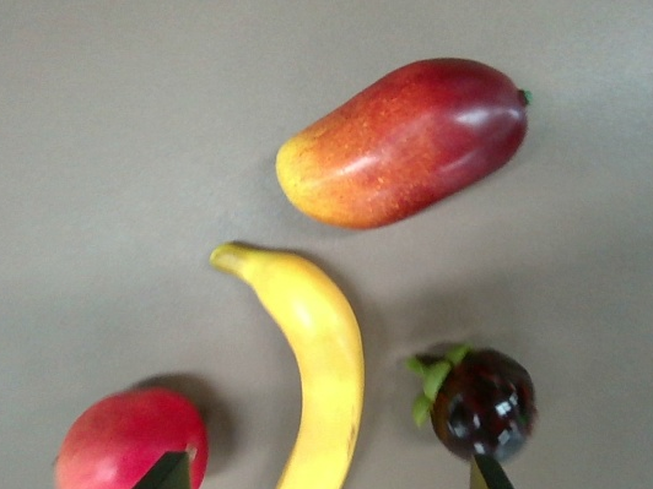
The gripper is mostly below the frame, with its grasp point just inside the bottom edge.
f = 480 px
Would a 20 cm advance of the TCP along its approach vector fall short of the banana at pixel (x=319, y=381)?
No
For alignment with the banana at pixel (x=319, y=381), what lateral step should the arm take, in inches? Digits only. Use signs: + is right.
-0.5
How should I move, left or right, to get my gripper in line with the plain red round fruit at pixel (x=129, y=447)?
left
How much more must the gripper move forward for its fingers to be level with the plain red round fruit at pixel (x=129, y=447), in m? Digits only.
0.077
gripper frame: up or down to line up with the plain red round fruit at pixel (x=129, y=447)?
down
